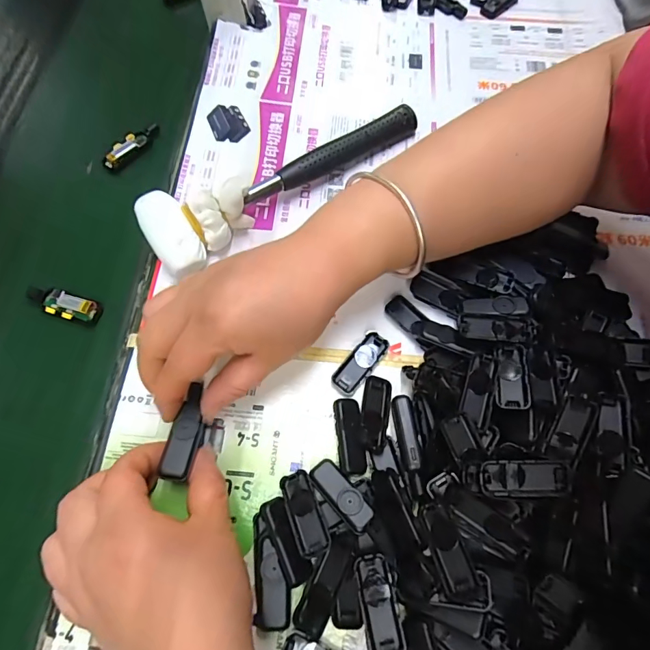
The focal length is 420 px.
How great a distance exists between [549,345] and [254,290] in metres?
0.188

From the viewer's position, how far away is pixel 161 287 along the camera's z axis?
307 mm

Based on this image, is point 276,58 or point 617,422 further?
point 276,58

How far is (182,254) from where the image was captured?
0.948 feet

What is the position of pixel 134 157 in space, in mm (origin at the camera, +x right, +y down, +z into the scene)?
(-168, -147, 371)

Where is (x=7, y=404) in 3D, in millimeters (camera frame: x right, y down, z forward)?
(-424, 106, 561)

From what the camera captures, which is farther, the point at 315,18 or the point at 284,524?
the point at 315,18

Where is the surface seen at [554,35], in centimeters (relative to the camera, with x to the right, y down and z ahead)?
(22.6, -28.4, 41.4)

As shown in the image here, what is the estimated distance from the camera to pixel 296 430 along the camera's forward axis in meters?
0.271

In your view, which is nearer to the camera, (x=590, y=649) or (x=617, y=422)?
(x=590, y=649)

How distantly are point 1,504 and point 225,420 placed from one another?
414mm

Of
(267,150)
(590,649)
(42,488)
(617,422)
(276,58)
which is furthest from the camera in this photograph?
(42,488)

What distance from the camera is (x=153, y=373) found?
0.789ft

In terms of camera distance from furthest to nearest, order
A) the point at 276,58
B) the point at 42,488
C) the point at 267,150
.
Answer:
1. the point at 42,488
2. the point at 276,58
3. the point at 267,150

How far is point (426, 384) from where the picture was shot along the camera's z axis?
26.0cm

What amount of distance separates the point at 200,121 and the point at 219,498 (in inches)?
12.11

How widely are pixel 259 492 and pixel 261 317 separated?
4.38 inches

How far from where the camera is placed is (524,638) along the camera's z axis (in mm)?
210

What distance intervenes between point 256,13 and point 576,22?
31.9 centimetres

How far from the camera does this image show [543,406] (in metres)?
0.241

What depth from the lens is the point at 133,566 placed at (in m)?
0.180

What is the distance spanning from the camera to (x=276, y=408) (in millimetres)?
275

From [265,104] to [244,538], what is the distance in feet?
1.136
